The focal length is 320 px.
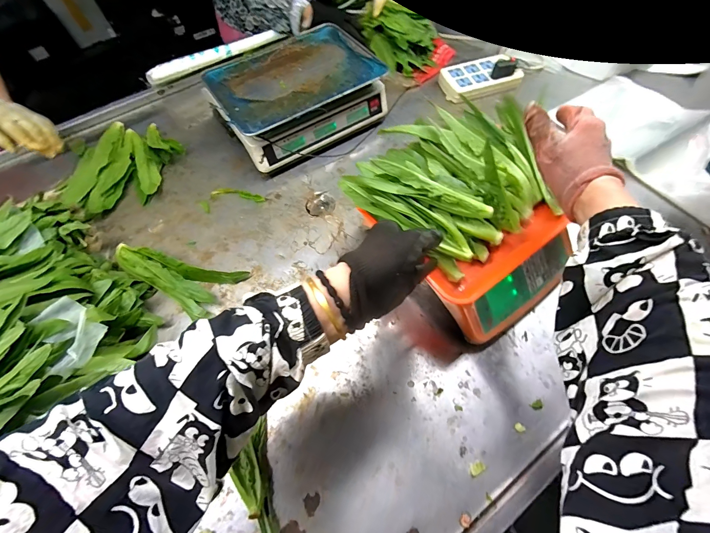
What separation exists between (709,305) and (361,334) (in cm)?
37.7

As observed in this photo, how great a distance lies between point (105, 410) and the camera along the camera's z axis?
220mm

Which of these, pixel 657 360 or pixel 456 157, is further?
pixel 456 157

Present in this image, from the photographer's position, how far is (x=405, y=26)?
0.810m

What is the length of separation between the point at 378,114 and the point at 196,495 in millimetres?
707

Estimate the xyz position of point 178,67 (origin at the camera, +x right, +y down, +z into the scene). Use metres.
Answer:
(-0.415, -0.467, 0.754)

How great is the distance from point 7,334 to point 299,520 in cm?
41.3

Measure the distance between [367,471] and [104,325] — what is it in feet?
1.318

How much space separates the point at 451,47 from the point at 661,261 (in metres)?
0.817

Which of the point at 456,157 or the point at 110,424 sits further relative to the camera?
the point at 456,157

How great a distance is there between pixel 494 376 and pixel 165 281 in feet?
1.780

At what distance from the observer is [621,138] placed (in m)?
0.647

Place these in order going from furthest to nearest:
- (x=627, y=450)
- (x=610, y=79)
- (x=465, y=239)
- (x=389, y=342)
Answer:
(x=610, y=79) → (x=389, y=342) → (x=465, y=239) → (x=627, y=450)

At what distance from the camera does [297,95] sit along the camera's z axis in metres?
0.634

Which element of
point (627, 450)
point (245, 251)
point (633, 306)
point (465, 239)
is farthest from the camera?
point (245, 251)

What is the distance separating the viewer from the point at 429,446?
43.2cm

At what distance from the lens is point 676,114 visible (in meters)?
0.642

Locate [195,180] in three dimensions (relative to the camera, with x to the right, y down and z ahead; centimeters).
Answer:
(-33.1, -18.0, 66.7)

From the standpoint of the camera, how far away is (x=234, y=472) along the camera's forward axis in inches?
16.15

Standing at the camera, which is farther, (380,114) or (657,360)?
(380,114)

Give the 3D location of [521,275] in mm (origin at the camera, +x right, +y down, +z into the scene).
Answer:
(251, 14, 482)

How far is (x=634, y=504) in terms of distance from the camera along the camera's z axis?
18.5 centimetres

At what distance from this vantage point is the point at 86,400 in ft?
0.763
